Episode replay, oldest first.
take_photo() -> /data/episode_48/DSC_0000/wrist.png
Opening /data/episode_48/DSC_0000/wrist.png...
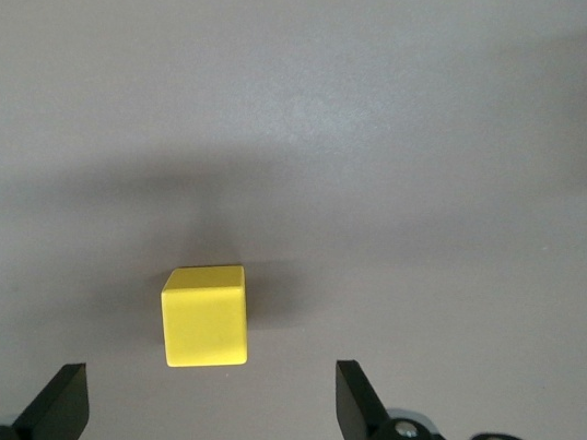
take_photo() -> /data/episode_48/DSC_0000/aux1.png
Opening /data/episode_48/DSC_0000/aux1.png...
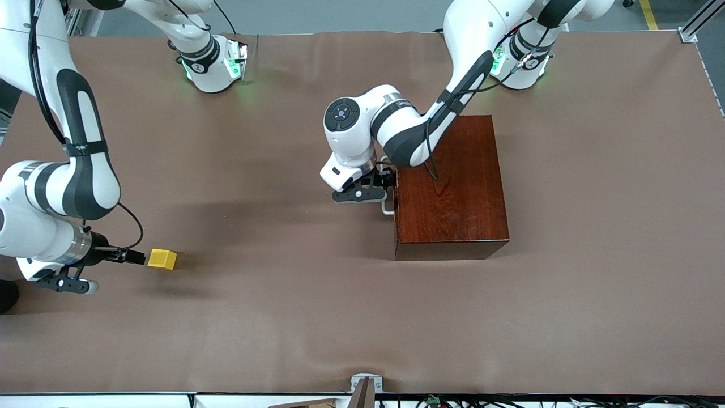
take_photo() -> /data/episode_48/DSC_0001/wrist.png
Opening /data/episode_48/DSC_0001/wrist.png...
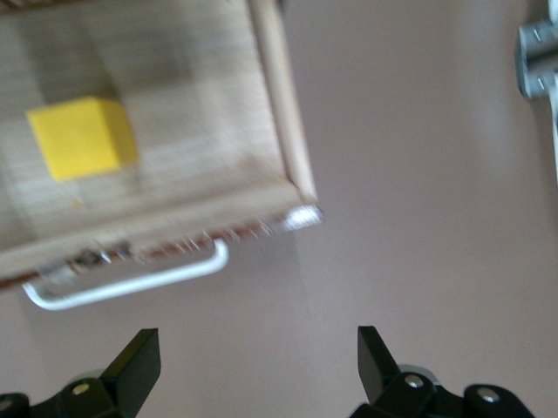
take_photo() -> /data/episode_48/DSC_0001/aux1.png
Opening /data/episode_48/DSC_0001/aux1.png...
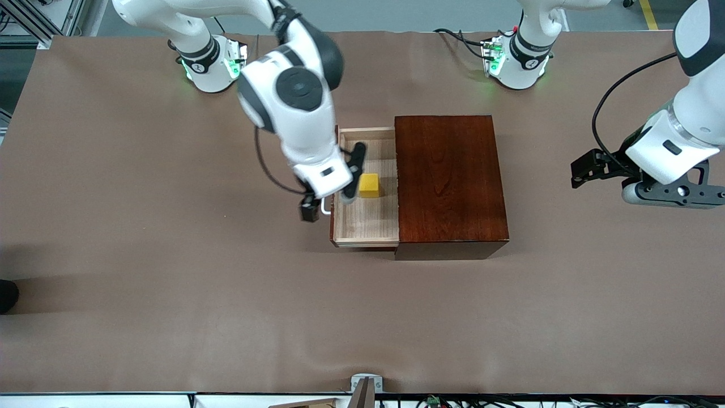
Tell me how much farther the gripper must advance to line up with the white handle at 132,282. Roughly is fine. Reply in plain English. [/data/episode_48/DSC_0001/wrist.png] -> The forward distance from the fingertips along the approach axis to the white handle at 132,282 is 25cm.
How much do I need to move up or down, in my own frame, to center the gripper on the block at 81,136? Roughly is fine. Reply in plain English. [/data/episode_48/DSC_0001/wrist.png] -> The end-effector-frame vertical offset from the gripper line to the block at 81,136 comes out to 10cm up.
